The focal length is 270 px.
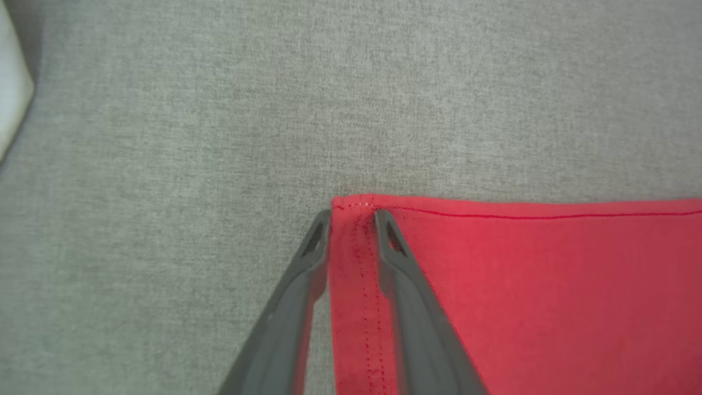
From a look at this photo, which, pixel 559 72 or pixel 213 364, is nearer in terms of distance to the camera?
pixel 213 364

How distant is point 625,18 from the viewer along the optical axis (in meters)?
0.12

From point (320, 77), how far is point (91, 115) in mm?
86

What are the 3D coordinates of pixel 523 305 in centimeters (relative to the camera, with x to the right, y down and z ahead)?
(6.6, 4.4, 9.9)

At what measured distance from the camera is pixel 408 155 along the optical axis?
104 mm

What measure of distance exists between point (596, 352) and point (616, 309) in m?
0.02

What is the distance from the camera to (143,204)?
95 mm

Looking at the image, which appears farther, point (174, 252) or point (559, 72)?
point (559, 72)

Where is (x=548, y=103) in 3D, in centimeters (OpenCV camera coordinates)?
(8.6, -3.7, 11.2)

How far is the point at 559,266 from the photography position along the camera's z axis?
0.332ft

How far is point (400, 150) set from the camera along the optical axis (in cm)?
10.4

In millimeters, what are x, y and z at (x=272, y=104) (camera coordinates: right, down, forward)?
(-29, -32, 102)

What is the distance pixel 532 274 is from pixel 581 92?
8.4cm

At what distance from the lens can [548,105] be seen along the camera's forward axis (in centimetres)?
11.2

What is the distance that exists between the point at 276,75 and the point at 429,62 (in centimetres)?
6.2

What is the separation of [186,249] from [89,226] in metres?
0.04

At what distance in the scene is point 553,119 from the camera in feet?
0.37

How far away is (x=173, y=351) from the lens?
0.304ft

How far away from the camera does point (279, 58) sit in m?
0.10

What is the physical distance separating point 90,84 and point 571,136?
7.69 inches
